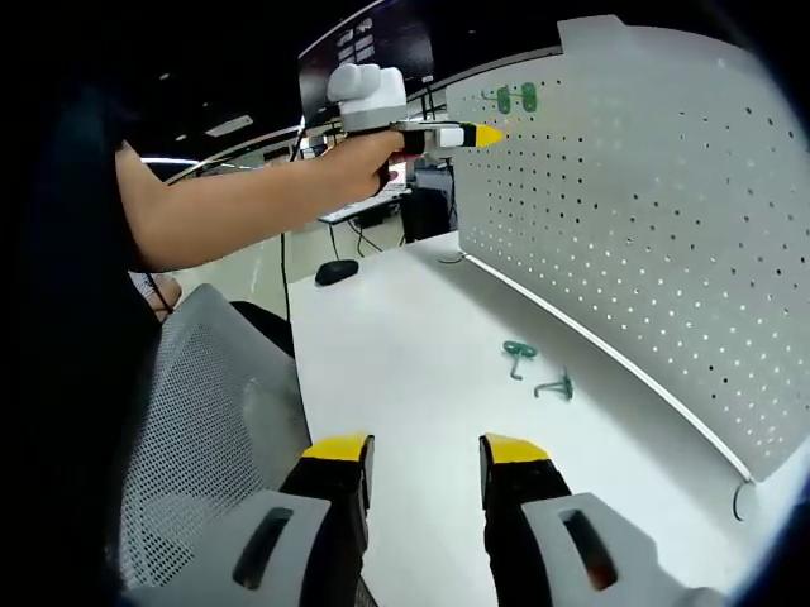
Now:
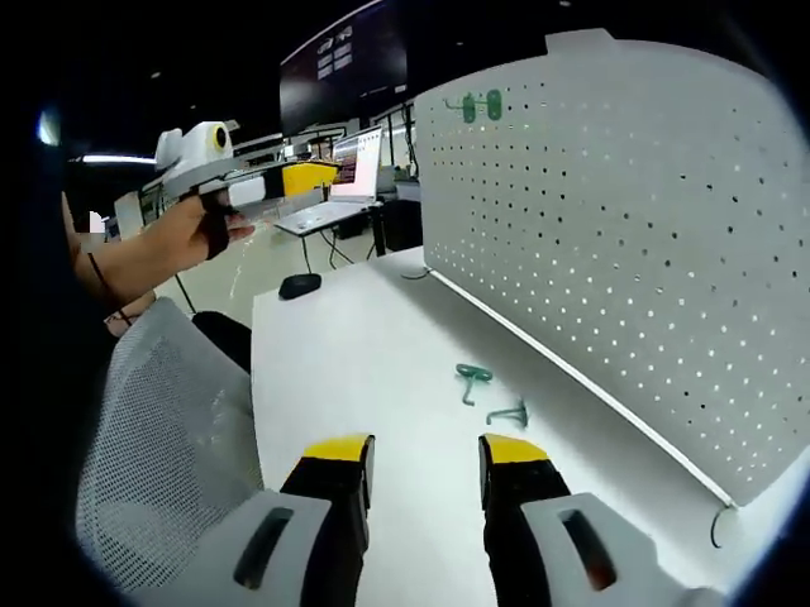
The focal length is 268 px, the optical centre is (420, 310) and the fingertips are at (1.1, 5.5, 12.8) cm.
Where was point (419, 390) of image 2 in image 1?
[468, 367]
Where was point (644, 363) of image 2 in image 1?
[673, 339]
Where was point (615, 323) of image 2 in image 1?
[647, 301]
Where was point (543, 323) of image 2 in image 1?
[580, 303]
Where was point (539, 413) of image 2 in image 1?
[581, 385]
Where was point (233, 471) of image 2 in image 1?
[280, 455]
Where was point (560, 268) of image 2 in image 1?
[595, 251]
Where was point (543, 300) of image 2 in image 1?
[580, 281]
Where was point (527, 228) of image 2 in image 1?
[564, 213]
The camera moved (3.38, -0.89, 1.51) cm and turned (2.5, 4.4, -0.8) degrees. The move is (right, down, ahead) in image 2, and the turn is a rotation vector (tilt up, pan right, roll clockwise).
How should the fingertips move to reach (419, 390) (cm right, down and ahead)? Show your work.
Match in image 1: (468, 367)
Lens distortion: small
Without the rotation = (468, 367) rotated by (-2.5, -4.4, 0.8) degrees = (447, 379)
Parallax in x = 447 − 419 = 28 px
Pixels from centre = 447 − 420 = 27 px
Depth = (focal length × move right − pixels from centre × move ahead) ÷ parallax = (268 × 3.38 − 27 × 1.51) ÷ 28 = (905.84 − 40.77) ÷ 28 = 865.07 ÷ 28 = 30.9 cm
Right of the camera ≈ -0.2 cm
Down from the camera ≈ 9.5 cm
Offset = (right, down, depth) − fingertips = (-0.2, 9.5, 30.9) − (1.1, 5.5, 12.8) = (-1.3, 4.0, 18.1) cm
Between the fingers? no
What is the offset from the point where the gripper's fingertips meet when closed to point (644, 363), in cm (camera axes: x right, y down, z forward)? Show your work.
Match in image 1: (673, 339)
Lens distortion: too large to triangulate
Depth ≈ 19.7 cm
Right of the camera ≈ 22.7 cm
Down from the camera ≈ 5.4 cm
Offset = (right, down, depth) − fingertips = (22.7, 5.4, 19.7) − (1.1, 5.5, 12.8) = (21.6, -0.1, 6.9) cm
Between the fingers? no
